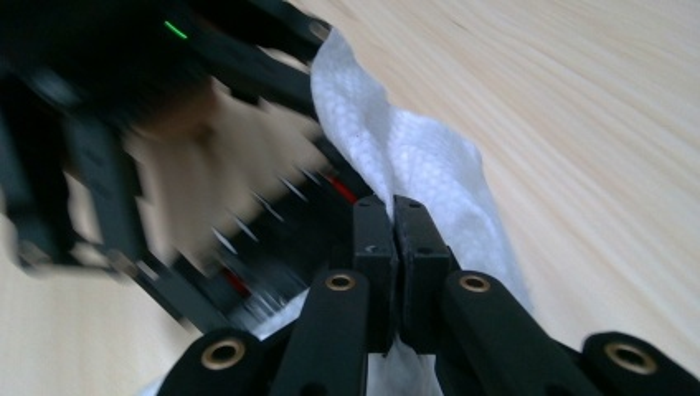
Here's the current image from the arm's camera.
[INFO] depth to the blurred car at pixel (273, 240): 0.123 m
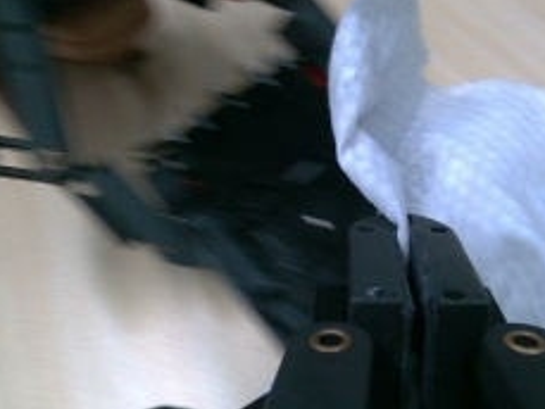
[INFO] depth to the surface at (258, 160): 0.137 m
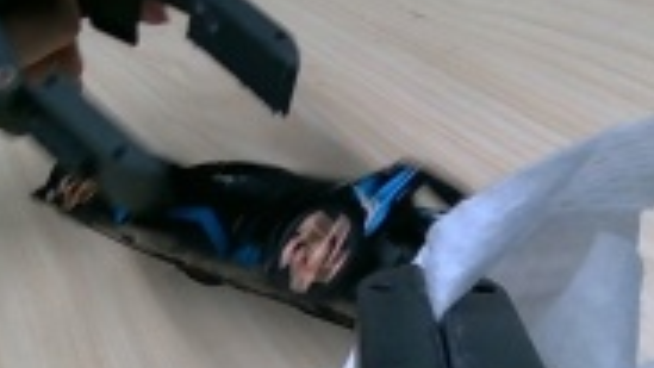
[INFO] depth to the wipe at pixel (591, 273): 0.136 m
